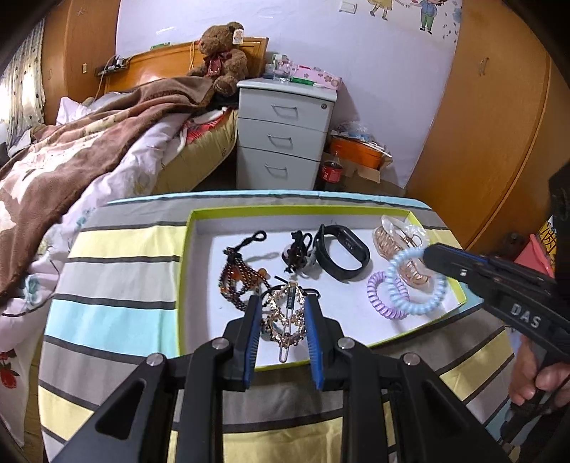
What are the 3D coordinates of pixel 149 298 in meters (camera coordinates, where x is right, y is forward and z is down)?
(-0.120, 0.168, 0.049)

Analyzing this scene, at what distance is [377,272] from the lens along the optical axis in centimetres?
22.4

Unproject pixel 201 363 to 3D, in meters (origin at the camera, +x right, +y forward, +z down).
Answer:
(-0.028, 0.065, 0.042)

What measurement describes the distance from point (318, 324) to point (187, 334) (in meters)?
0.10

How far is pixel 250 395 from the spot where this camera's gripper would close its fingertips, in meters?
0.08

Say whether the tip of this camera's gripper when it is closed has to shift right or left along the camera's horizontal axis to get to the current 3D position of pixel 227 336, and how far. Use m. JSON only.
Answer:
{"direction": "left", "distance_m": 0.023}

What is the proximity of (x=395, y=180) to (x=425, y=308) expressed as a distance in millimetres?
1436

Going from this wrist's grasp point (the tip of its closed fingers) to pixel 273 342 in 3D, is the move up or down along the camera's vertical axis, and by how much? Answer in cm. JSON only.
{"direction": "down", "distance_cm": 4.2}

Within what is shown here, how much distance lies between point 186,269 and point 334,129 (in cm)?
123.6

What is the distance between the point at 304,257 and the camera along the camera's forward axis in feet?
0.66

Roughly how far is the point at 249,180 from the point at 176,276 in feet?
3.03

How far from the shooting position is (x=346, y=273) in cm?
20.2

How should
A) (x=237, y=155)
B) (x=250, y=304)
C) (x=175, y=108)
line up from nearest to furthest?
(x=250, y=304), (x=175, y=108), (x=237, y=155)

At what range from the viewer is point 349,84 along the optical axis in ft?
3.14

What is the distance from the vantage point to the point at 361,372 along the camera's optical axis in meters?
0.06

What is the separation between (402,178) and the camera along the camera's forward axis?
4.187 ft

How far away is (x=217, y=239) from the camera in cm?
22.3

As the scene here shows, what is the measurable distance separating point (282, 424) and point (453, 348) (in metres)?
0.20

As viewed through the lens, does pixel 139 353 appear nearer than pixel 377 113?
Yes

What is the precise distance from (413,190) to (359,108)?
1.960ft

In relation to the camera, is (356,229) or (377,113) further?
(377,113)

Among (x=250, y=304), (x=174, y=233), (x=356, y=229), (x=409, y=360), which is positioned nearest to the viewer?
(x=409, y=360)

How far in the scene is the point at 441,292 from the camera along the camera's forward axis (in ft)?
0.43

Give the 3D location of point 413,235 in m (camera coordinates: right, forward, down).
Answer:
(0.155, 0.224, -0.011)

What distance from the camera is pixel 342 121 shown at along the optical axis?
1123 millimetres

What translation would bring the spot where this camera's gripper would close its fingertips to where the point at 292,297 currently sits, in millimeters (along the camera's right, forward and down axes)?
(7, -3, -3)

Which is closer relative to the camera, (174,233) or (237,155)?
(174,233)
